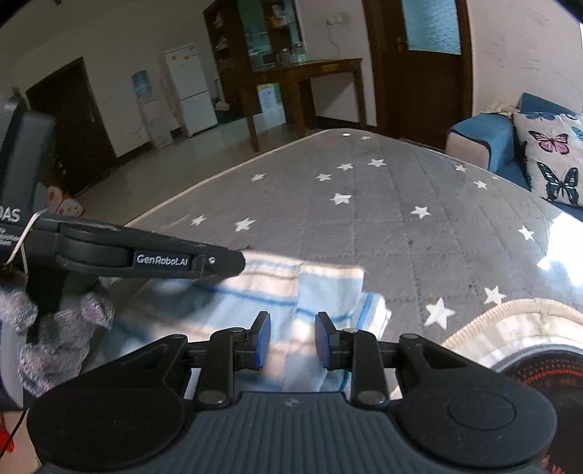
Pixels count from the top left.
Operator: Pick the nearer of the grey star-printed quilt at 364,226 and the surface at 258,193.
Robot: Should be the grey star-printed quilt at 364,226.
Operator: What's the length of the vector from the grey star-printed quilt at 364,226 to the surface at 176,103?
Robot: It comes to 4.11 meters.
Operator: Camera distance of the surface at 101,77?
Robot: Roughly 2.66 meters from the viewpoint.
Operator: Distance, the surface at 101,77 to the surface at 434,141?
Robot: I get 4.44 meters.
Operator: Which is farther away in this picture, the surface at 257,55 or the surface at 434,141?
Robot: The surface at 257,55 sits farther back.
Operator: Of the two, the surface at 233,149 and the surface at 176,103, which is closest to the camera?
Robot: It looks like the surface at 233,149 is nearer.
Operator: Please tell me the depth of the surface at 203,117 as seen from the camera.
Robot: 3.53 meters.
